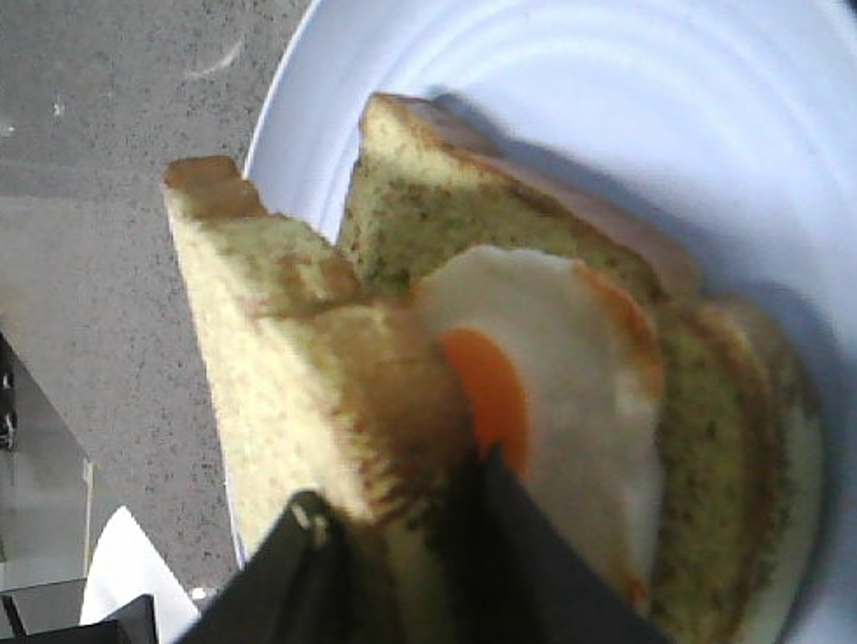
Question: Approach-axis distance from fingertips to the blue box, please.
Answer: I don't see a blue box.

Question: Euclidean distance, fingertips → the fried egg?
Answer: 3.9 cm from the fingertips.

